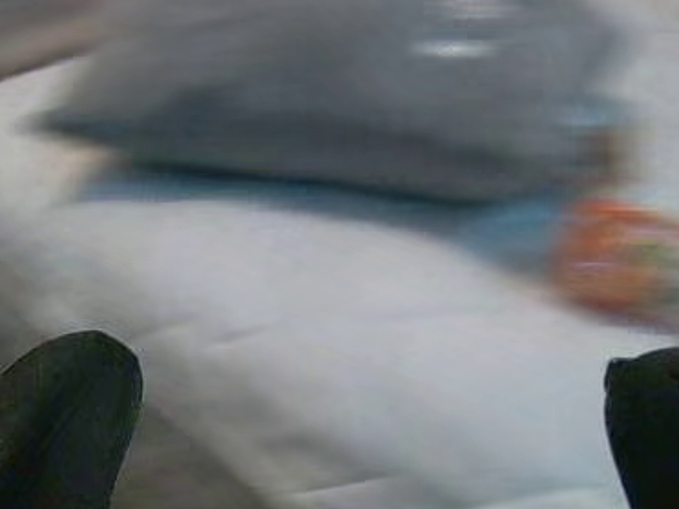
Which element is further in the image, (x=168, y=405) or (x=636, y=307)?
(x=168, y=405)

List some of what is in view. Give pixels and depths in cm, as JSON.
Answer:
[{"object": "bottle", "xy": [663, 254], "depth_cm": 40.9}, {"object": "pillow", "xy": [362, 62], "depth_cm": 50.0}]

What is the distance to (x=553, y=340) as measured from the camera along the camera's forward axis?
43.8cm

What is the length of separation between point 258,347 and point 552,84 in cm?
25.4

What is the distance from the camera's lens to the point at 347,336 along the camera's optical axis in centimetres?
47.3

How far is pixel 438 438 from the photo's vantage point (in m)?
0.414

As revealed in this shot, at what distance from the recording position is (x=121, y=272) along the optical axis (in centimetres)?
57.9

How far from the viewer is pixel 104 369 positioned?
0.284 ft

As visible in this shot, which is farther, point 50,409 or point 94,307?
point 94,307

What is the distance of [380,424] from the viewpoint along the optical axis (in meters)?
0.433

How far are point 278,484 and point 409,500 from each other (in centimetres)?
9.9

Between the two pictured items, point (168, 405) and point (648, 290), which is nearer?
point (648, 290)

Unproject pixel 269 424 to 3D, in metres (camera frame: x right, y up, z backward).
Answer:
(-0.045, -0.112, -0.476)

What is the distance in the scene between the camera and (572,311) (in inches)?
17.82

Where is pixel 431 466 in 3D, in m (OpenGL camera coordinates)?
(0.052, -0.120, -0.410)

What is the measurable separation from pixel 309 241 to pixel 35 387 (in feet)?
1.547

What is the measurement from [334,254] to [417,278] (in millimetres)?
66

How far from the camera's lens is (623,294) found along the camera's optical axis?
414 mm
